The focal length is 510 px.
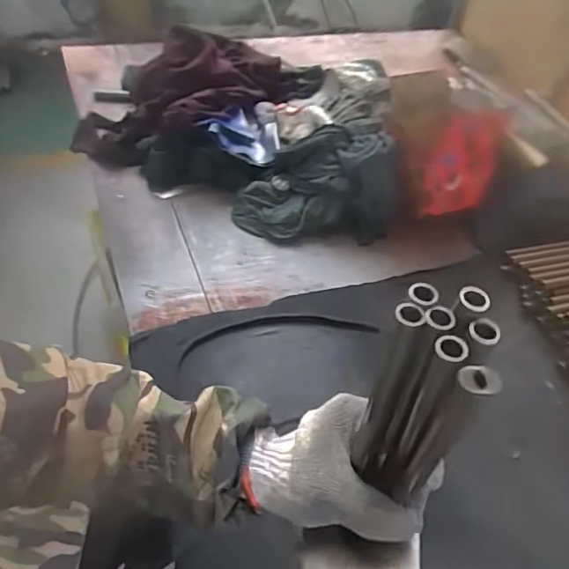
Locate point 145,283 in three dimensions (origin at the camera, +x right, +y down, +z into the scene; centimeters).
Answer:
(-18.2, -0.2, 67.1)

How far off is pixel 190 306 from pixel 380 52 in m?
0.866

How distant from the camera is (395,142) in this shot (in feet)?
2.519

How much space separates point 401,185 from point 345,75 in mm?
280

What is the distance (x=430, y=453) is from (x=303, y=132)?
0.643 metres

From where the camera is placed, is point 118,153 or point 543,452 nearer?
point 543,452

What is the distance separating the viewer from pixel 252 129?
834mm

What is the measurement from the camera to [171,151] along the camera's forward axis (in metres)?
0.778

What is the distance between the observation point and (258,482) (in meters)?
0.364

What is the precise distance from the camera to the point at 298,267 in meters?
0.725

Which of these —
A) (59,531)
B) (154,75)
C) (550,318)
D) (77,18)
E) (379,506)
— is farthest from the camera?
(77,18)

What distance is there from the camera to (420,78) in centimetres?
80.1

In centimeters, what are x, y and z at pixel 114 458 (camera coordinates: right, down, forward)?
(-12.4, 12.6, 37.2)

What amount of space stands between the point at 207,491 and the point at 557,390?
484 mm

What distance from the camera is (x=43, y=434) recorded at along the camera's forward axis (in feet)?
1.169

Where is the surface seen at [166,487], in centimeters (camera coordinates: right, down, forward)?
(-8.9, 15.3, 38.6)

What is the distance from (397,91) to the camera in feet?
2.699

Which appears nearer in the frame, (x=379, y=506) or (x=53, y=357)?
(x=379, y=506)

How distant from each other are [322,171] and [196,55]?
304mm

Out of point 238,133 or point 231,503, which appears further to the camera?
point 238,133

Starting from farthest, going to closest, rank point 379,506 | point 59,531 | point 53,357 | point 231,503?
point 59,531 → point 53,357 → point 231,503 → point 379,506

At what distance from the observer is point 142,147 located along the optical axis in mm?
788

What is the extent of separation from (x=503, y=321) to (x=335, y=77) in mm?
522
